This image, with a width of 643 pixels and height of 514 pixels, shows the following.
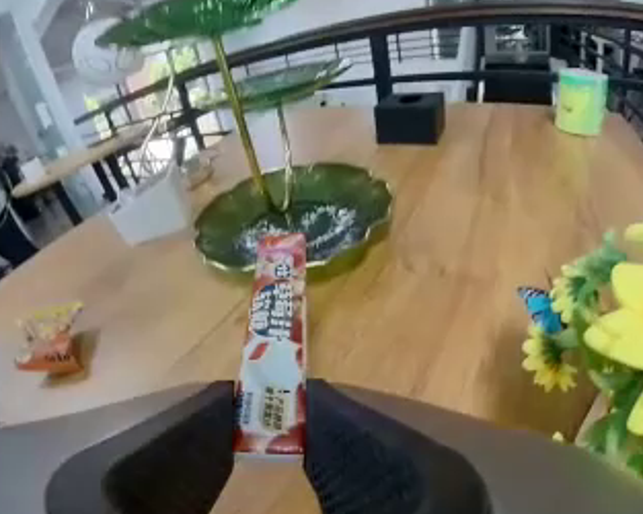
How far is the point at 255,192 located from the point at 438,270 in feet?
0.902

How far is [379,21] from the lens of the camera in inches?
36.43

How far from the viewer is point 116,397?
0.761 ft

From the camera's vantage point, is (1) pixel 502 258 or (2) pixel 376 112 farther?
(2) pixel 376 112

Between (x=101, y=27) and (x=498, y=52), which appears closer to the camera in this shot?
(x=101, y=27)

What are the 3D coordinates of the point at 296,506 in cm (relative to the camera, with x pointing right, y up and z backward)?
(-1.0, -15.3, -16.4)

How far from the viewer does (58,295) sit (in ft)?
1.200

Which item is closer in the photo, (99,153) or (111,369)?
(111,369)

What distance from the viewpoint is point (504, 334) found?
0.232 metres

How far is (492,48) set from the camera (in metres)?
4.565

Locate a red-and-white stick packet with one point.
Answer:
[276, 313]

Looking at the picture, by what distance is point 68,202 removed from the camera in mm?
1602

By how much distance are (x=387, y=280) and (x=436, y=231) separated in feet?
0.305

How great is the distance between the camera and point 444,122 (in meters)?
0.572

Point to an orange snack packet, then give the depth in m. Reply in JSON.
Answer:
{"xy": [48, 340], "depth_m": 0.250}

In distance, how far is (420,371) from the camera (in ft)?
0.736

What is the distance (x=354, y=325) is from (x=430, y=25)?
42.04 inches

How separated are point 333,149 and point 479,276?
40.6 cm

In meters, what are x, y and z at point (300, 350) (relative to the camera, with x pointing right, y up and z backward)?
(-0.008, -0.037, -0.121)
